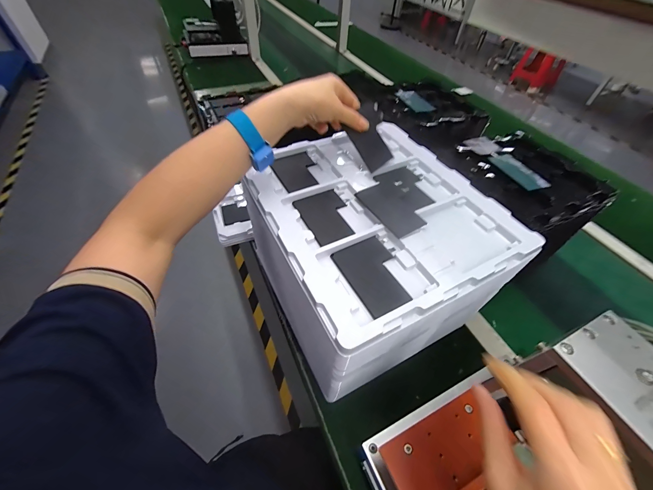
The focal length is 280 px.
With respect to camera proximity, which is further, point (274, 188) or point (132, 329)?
point (274, 188)

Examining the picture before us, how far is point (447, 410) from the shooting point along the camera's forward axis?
0.315m

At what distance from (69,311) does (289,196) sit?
0.798 ft

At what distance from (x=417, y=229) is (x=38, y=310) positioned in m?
0.348

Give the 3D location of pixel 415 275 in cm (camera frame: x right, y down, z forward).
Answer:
(9.7, 3.3, 30.3)

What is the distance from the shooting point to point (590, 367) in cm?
22.0

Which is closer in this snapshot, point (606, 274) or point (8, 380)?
point (8, 380)

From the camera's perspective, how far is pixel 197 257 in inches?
43.59

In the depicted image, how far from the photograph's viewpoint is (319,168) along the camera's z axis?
1.370ft

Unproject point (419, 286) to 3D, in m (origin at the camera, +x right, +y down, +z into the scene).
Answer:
(0.098, 0.044, 0.291)

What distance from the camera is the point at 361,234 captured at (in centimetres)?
32.9

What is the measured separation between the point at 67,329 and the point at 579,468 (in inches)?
12.83

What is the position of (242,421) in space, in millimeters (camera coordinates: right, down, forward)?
(-283, 591, 928)

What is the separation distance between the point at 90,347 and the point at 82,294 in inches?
1.72

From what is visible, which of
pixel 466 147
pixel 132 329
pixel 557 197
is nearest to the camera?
pixel 132 329

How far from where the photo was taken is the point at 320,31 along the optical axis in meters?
1.767

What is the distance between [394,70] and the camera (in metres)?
1.458

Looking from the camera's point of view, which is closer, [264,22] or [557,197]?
[557,197]

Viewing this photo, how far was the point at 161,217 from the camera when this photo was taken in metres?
0.269

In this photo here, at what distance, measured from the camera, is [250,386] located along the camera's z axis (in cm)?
101.3

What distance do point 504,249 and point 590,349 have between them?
12.6cm

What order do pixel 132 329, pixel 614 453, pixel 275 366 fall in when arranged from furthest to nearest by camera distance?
pixel 275 366 → pixel 132 329 → pixel 614 453

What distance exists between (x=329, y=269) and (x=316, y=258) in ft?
0.062
